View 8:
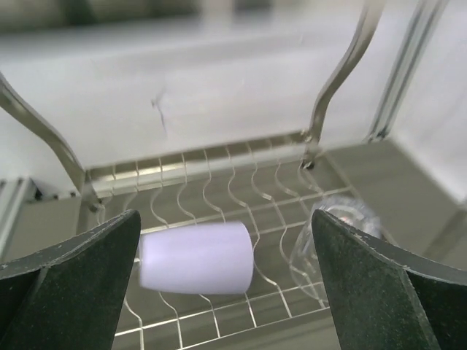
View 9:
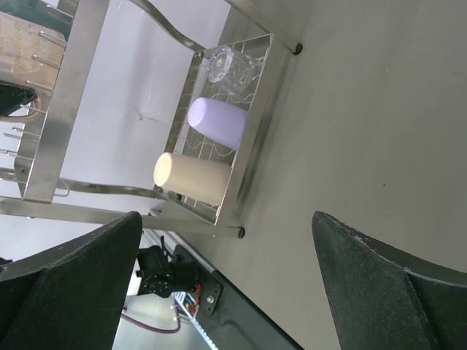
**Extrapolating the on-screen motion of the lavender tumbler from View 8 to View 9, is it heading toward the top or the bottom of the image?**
the top

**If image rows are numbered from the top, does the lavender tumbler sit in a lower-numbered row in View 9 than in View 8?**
yes

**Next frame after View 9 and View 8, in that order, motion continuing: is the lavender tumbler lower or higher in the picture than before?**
lower

